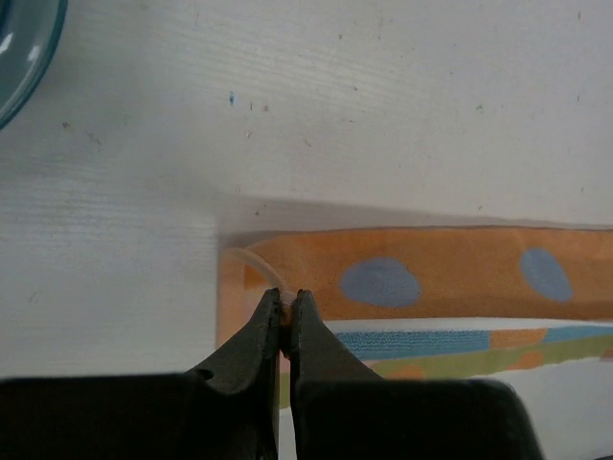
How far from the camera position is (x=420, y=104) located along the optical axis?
22.6 centimetres

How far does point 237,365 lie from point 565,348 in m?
0.404

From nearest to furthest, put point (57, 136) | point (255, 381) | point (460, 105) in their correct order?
point (255, 381) < point (57, 136) < point (460, 105)

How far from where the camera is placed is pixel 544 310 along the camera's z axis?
341mm

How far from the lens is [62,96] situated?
16.7 centimetres

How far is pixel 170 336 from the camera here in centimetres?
22.5

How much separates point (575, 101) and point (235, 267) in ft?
0.864

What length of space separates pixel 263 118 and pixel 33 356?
18.2 centimetres

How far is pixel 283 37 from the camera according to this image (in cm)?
18.8

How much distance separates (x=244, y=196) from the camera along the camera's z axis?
0.211 metres

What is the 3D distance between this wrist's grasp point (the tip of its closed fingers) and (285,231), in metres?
0.082

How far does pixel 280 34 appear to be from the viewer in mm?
187

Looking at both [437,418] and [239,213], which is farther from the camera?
[239,213]

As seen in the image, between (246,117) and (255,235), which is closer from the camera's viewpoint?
(246,117)

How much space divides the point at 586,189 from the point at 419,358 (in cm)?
19.4

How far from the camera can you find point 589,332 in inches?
14.47

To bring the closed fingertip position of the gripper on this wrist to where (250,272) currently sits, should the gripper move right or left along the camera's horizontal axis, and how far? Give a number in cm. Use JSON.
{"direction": "left", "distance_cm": 2.9}

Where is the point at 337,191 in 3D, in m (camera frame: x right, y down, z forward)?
(0.015, -0.025, 0.228)

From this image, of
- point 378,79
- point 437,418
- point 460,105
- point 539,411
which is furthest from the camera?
point 539,411

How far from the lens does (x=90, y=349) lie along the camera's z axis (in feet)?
0.694

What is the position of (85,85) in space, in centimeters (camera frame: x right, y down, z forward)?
(-10.4, -6.7, 16.9)

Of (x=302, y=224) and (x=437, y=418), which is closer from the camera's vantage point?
(x=437, y=418)

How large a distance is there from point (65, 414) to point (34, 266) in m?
0.197

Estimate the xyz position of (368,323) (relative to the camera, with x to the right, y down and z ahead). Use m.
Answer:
(0.042, 0.068, 0.281)

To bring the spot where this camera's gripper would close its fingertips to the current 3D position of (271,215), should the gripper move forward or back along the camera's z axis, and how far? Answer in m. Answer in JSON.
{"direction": "forward", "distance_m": 0.071}

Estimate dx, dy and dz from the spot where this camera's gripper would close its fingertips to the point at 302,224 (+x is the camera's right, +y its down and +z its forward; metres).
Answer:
(0.002, -0.029, 0.080)

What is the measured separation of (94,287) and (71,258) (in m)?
0.020
